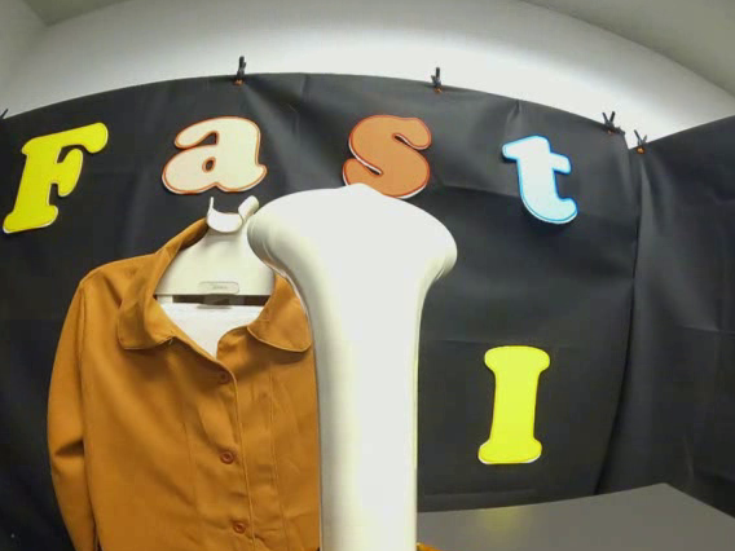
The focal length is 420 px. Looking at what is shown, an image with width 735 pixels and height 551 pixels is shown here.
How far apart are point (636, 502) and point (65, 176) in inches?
55.50

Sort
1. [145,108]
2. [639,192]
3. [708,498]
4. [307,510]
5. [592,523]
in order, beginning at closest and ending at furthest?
1. [307,510]
2. [592,523]
3. [708,498]
4. [145,108]
5. [639,192]

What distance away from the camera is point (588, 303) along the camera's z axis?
949 millimetres

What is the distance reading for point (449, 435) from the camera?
2.762ft

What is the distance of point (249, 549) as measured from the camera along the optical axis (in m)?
0.354

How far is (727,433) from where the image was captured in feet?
2.104

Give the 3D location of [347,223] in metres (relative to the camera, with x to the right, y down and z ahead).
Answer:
(-0.006, -0.019, 0.134)

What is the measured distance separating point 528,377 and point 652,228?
0.615 metres

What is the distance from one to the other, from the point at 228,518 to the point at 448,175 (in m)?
0.884

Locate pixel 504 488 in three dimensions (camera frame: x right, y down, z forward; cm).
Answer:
(32.6, 55.5, 83.3)

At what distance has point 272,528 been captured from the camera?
0.367m

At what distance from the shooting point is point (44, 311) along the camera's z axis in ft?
2.454

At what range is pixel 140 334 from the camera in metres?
0.399

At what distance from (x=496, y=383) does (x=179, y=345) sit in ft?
2.295

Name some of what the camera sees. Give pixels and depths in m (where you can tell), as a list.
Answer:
- white hanger [218, 260]
- orange-brown button shirt [175, 454]: 0.383 m
- white garment steamer [362, 402]: 0.108 m

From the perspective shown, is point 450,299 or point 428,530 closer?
point 428,530

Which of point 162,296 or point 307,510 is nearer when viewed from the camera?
point 307,510

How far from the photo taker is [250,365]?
42.0 centimetres
